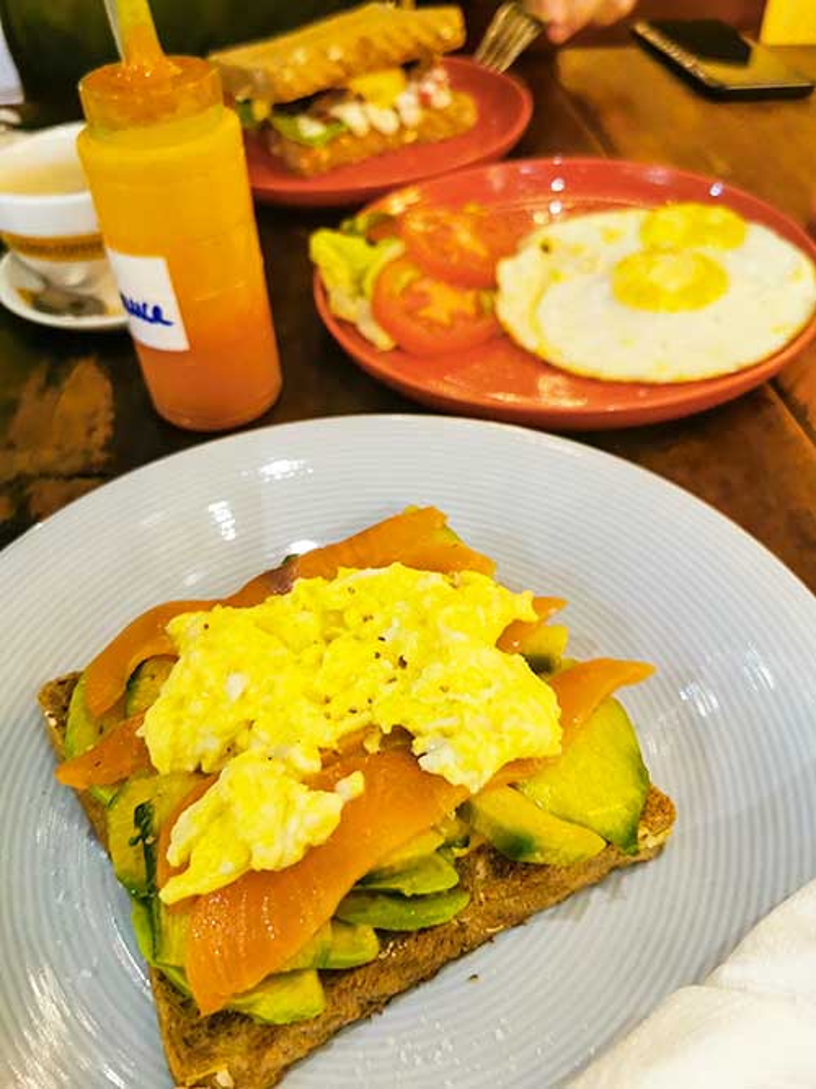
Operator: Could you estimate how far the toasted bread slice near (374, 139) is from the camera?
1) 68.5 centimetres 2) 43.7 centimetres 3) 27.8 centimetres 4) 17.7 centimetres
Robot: 1
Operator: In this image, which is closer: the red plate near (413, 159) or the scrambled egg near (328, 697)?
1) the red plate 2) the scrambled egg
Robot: 2
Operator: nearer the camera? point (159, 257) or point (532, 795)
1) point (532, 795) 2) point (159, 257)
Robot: 1
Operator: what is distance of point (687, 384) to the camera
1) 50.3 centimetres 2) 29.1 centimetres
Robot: 1
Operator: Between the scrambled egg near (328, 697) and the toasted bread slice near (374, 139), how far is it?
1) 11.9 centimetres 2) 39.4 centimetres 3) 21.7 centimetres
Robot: 2
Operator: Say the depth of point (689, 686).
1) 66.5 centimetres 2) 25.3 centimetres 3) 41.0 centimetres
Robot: 3
